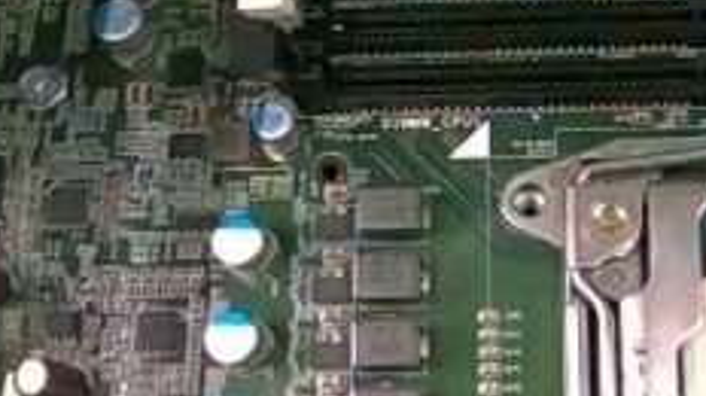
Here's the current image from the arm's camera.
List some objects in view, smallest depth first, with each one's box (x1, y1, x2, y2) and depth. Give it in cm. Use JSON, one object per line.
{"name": "cylindrical capacitor", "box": [204, 308, 274, 369], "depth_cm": 17.9}
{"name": "cylindrical capacitor", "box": [210, 210, 277, 277], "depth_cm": 18.3}
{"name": "cylindrical capacitor", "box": [250, 94, 301, 161], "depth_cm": 19.0}
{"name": "cylindrical capacitor", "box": [18, 64, 70, 113], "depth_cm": 20.1}

